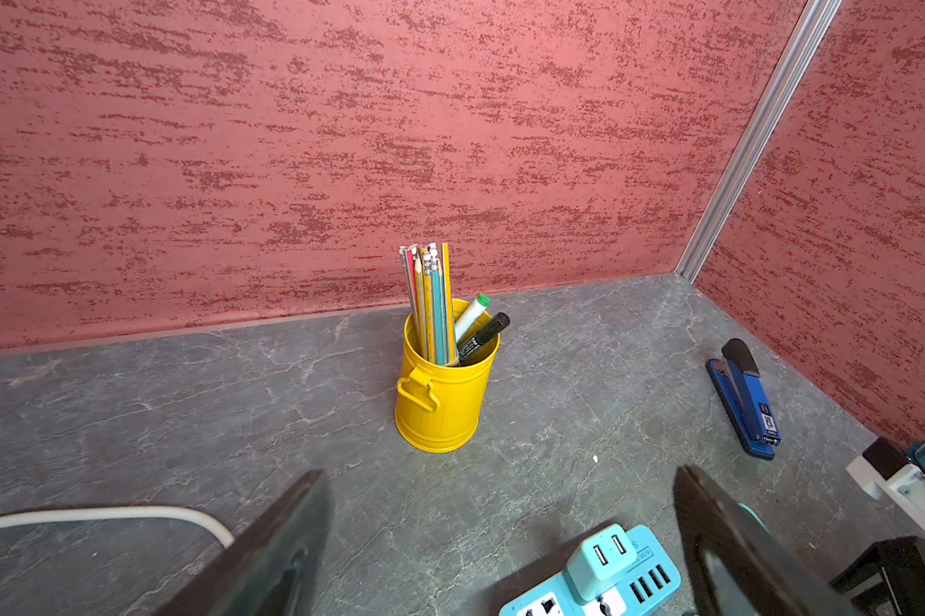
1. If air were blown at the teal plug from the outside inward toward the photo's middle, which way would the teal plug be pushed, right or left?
Left
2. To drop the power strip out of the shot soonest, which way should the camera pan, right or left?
Left
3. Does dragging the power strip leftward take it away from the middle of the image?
No
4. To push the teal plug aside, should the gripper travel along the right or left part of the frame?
Right
